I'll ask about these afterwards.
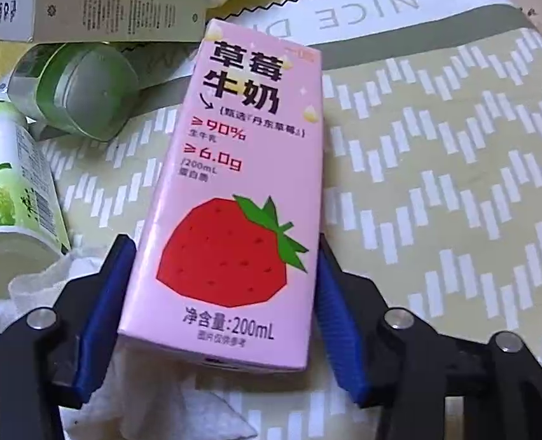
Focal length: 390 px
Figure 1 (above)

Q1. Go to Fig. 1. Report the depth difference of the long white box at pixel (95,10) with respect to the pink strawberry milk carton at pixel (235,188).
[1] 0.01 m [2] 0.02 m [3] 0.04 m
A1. [3] 0.04 m

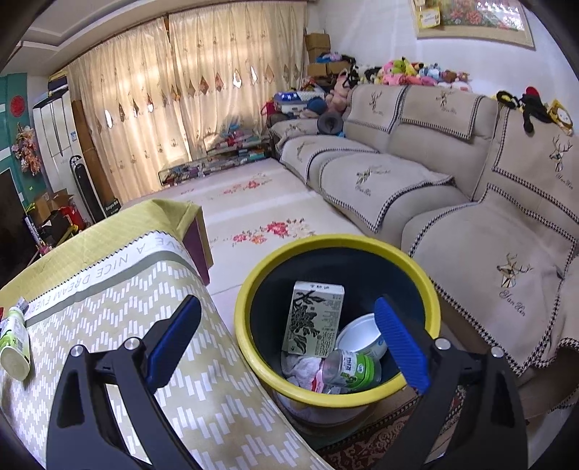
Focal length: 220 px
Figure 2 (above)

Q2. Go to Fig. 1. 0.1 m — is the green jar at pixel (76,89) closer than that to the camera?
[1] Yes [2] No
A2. [2] No

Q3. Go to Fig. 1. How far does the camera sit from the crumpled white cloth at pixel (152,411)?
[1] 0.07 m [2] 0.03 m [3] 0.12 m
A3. [3] 0.12 m

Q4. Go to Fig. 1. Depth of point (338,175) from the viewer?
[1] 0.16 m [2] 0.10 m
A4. [1] 0.16 m

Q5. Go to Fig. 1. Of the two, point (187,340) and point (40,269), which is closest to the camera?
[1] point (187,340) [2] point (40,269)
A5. [1] point (187,340)

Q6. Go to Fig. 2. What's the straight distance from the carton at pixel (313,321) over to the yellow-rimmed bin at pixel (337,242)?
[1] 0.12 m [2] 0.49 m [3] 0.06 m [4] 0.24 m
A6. [1] 0.12 m

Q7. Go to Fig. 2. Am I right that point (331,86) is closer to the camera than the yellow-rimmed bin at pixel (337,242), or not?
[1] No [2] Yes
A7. [1] No

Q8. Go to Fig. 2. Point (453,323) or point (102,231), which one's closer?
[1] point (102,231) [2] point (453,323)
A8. [1] point (102,231)

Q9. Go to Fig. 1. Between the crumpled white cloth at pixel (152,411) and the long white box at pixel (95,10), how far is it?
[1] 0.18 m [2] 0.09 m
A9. [1] 0.18 m

